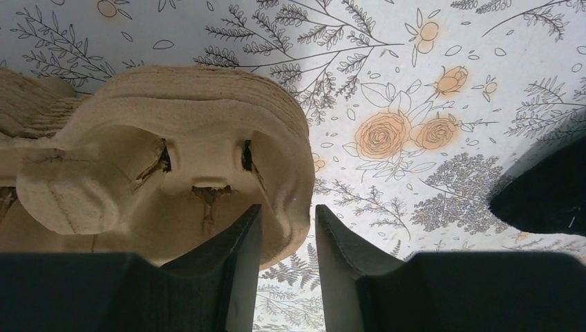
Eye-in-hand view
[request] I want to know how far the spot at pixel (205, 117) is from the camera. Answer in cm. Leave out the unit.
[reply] 10.6
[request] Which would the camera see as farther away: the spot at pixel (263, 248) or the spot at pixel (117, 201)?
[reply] spot at pixel (263, 248)
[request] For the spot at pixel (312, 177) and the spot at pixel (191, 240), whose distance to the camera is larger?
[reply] spot at pixel (191, 240)
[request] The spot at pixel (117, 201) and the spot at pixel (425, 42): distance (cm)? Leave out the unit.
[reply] 18.5
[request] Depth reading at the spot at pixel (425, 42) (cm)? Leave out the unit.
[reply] 17.4
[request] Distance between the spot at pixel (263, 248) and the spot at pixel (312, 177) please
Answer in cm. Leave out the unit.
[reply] 5.3
